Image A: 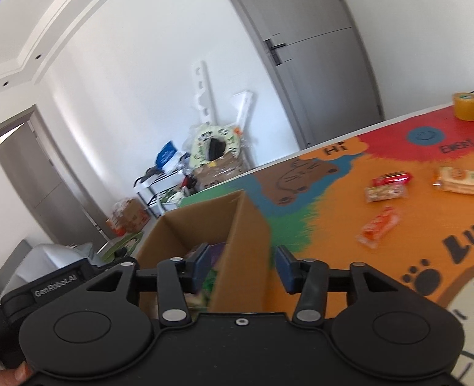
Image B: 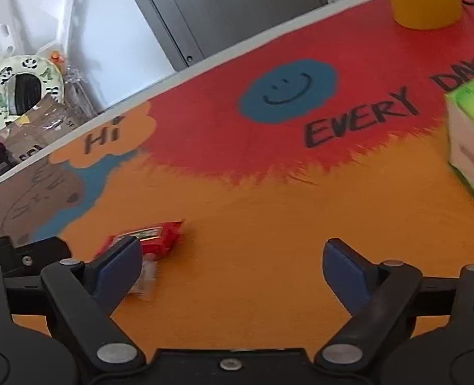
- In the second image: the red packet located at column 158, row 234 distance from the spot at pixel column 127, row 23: 1.65 m
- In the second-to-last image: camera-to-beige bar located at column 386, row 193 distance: 0.28 m
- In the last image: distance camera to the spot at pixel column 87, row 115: 1.70 m
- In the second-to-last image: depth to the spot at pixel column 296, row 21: 1.36 m
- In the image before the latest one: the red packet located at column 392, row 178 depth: 0.29 m
